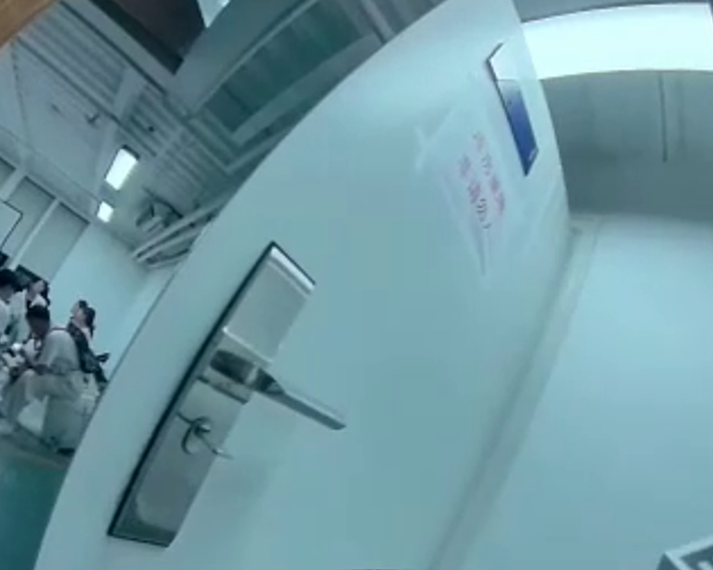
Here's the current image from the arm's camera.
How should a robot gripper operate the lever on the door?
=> Grip it near its free end and rotate it gently.
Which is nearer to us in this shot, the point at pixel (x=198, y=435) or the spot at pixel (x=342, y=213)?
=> the point at pixel (x=198, y=435)
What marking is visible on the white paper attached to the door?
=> The paper bears lines of red or pink characters.
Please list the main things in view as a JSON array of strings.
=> ["door", "door handle", "metal lock plate", "key", "paper sign", "blue and white sign", "people", "ceiling lights", "wall"]
